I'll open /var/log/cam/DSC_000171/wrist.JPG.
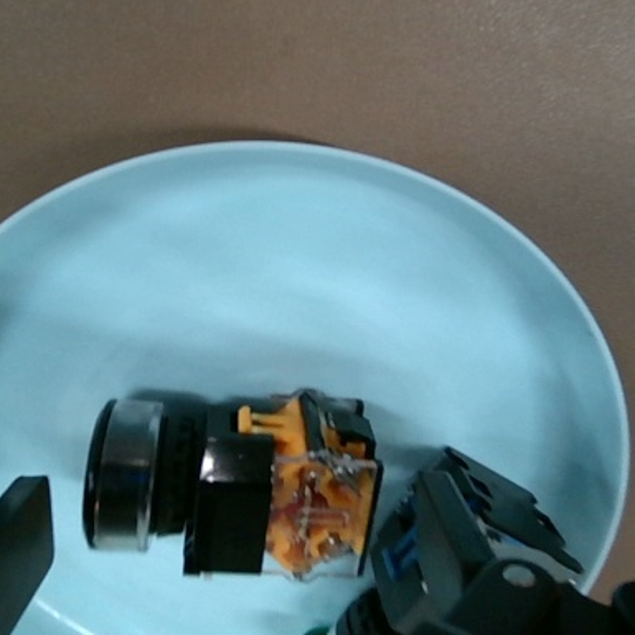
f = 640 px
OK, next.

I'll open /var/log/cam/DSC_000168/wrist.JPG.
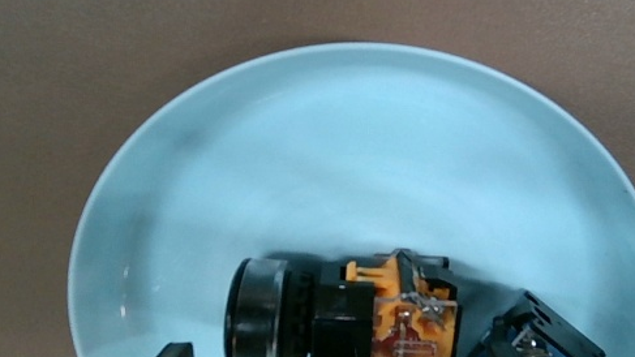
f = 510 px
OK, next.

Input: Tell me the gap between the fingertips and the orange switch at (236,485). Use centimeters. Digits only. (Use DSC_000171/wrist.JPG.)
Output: 2.1
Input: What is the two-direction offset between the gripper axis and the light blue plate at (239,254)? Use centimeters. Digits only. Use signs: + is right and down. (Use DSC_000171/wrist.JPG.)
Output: [0.1, -6.1]
